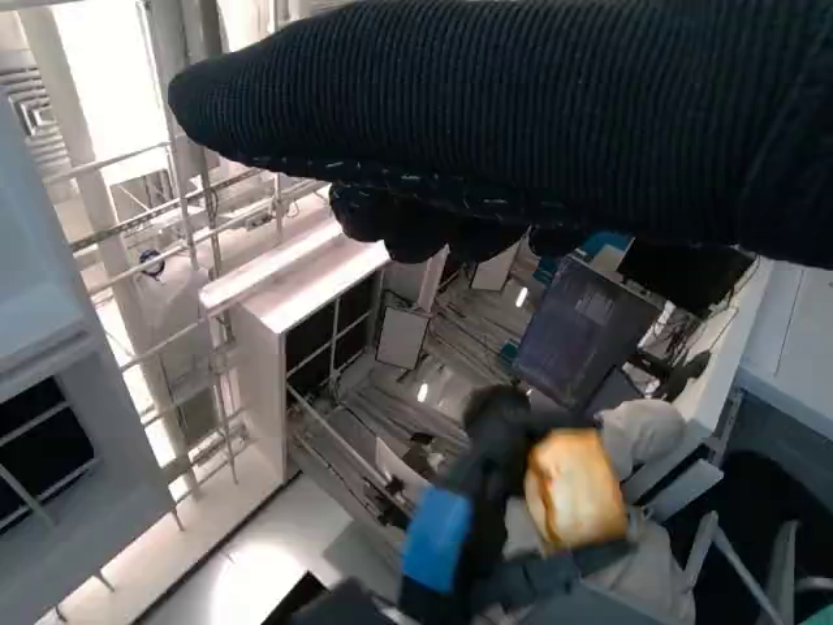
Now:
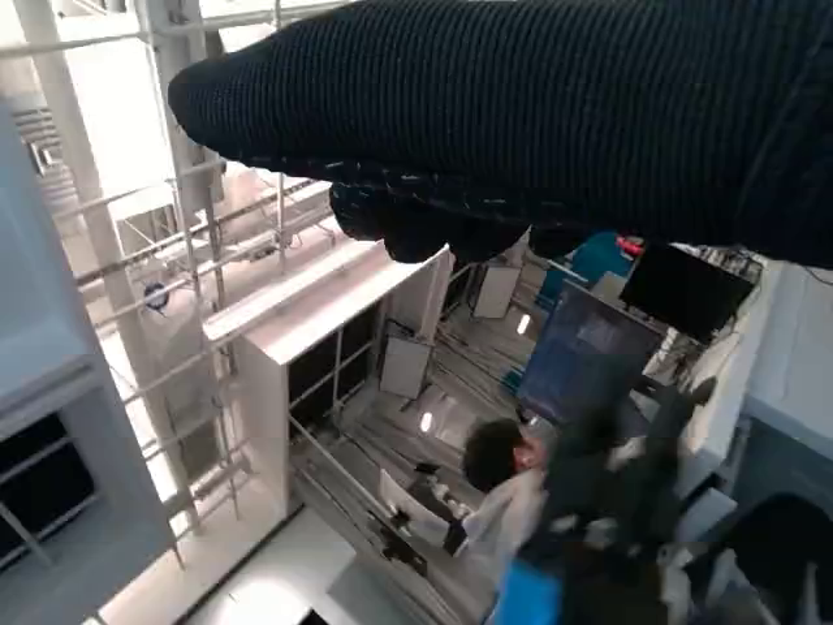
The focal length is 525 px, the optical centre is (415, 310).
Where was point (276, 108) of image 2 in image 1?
on the gripper
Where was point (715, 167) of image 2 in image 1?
on the gripper
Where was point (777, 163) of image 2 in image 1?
on the gripper
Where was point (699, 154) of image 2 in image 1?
on the gripper
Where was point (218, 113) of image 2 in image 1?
on the gripper
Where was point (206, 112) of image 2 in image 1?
on the gripper
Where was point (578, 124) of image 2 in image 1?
on the gripper
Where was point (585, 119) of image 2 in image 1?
on the gripper
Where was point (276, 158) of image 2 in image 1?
on the gripper
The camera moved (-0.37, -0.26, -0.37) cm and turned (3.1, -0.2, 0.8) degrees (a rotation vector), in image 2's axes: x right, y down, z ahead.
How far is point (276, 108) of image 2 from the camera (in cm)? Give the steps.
Same point in image 1: it moves with the camera, so can't triangulate
Depth ~ 7.6 cm
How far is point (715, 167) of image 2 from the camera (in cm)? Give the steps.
Same point in image 1: it moves with the camera, so can't triangulate
Depth ~ 5.4 cm
